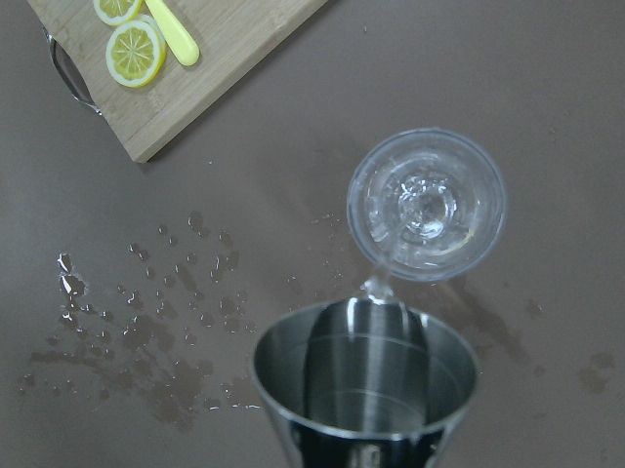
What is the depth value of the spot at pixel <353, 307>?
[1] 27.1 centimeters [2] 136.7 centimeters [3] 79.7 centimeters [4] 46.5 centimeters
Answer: [1] 27.1 centimeters
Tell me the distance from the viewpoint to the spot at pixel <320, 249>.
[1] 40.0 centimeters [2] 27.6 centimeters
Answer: [1] 40.0 centimeters
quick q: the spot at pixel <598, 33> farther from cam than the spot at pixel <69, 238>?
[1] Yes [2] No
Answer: [2] No
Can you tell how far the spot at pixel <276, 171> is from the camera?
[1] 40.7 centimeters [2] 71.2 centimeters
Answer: [1] 40.7 centimeters
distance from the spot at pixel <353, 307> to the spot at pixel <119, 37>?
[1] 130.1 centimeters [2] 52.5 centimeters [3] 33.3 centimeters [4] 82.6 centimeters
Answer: [3] 33.3 centimeters
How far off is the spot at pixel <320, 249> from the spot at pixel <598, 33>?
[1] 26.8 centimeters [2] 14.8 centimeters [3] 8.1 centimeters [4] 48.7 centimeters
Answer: [1] 26.8 centimeters
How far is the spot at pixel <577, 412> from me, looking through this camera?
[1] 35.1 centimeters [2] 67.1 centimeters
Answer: [1] 35.1 centimeters
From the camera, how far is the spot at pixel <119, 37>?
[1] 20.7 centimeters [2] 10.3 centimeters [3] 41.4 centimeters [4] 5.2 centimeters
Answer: [3] 41.4 centimeters
